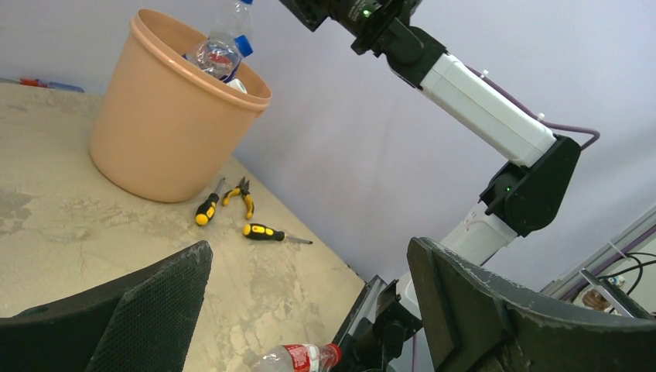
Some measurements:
(1) Are my finger tips less than 200 millimeters off from the red-and-white label at (304, 353)? Write 1 for yes and 0 for no.
Solution: 0
(2) How far is the orange bin at (174, 120) laterally from where the fingertips are?
Solution: left by 224 millimeters
(3) what is distance of the orange bin at (174, 120) to the camera
Solution: 485 millimeters
